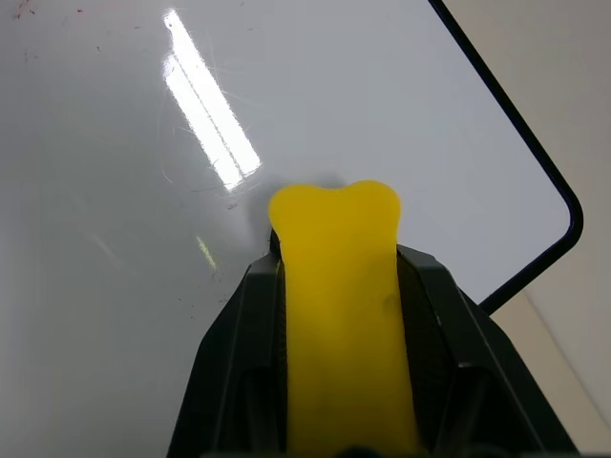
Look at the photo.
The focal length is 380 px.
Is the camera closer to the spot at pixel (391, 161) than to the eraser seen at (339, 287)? nope
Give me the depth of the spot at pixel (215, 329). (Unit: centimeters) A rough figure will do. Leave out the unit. 7
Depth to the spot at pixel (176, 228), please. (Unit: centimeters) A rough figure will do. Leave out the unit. 11
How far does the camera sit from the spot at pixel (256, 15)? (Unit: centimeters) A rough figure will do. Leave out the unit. 12
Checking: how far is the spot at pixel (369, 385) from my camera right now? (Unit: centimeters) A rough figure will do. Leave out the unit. 8
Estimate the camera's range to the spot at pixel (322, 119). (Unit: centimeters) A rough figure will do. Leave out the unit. 12
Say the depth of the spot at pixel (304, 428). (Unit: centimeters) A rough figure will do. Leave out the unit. 7
